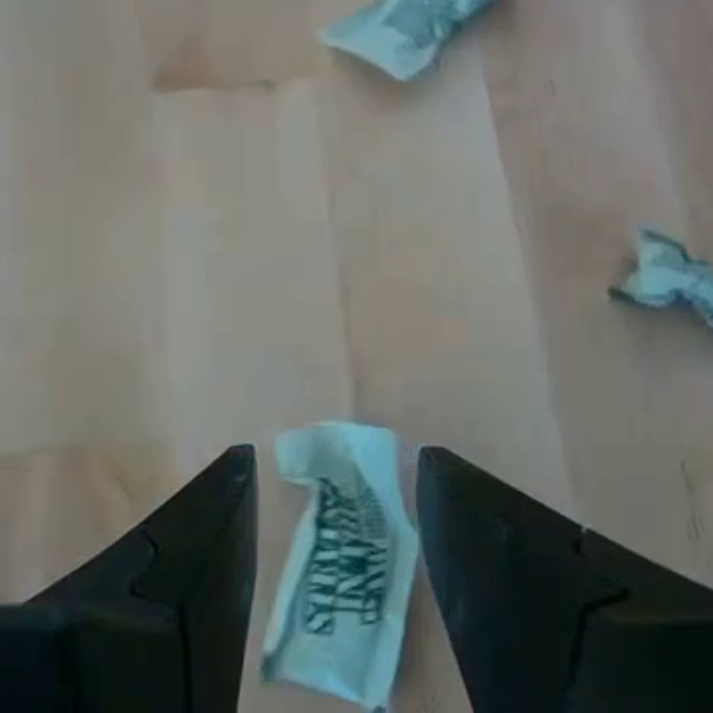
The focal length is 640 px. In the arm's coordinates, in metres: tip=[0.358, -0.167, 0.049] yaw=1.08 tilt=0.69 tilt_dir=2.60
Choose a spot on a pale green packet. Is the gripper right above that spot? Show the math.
Pale green packet: pixel (339, 611)
Where the gripper would land: (323, 497)
Gap right in the picture ≈ 0.003 m
Gap up in the picture ≈ -0.022 m
Picture right, in the arm's axes = (cos(yaw), sin(yaw)) = (cos(1.08), sin(1.08)) = (0.471, 0.882)
Picture up, in the arm's axes = (-sin(yaw), cos(yaw)) = (-0.882, 0.471)
Move = gap right · picture right + gap up · picture up = 0.003 · (0.471, 0.882) + (-0.022) · (-0.882, 0.471) = (0.021, -0.008) m
Goal = tip + move = (0.358, -0.167) + (0.021, -0.008) = (0.379, -0.175) m
Length of the move = √(0.021² + (-0.008)²) = 0.022 m
Lined up (within 0.02 m)? 0.022 ≥ 0.02, so no
